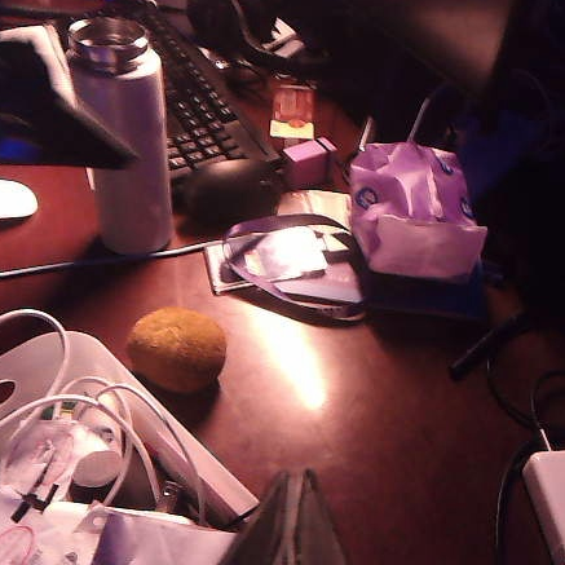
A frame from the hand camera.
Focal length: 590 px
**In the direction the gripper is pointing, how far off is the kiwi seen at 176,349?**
255 mm

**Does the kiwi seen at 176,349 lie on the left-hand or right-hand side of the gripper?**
left

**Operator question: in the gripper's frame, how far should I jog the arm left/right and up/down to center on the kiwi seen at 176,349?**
119 mm to the left, 195 mm down

